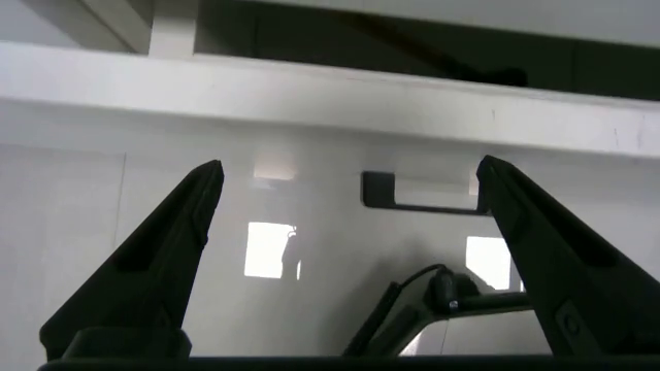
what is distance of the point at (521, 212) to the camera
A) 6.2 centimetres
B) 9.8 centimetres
B)
